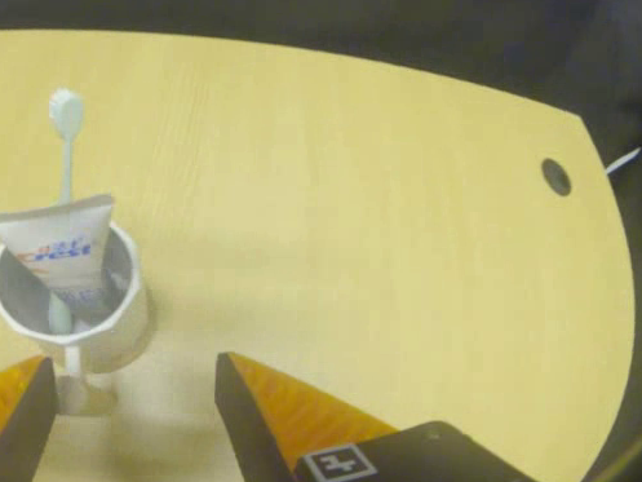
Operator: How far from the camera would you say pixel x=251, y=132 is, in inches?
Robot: 15.0
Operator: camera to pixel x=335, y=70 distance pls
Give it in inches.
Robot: 18.2
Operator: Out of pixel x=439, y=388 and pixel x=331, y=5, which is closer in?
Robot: pixel x=439, y=388
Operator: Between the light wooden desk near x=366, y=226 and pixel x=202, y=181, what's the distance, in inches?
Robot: 6.0
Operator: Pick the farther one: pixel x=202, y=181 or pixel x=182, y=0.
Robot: pixel x=182, y=0
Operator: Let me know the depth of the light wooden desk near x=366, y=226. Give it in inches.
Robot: 14.7
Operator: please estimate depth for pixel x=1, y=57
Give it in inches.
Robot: 13.0
